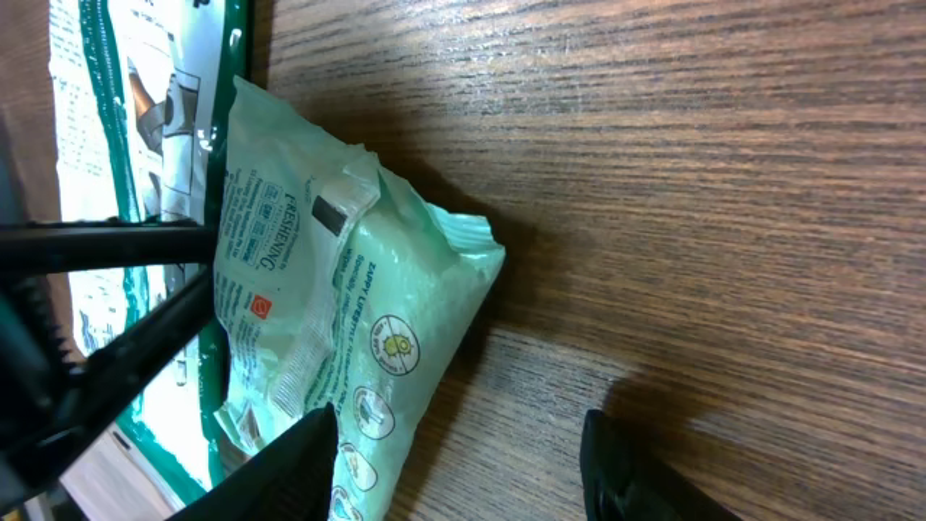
### Euclidean distance, fingertips → the pale green pouch? No need to be exact.
approx. 39 millimeters

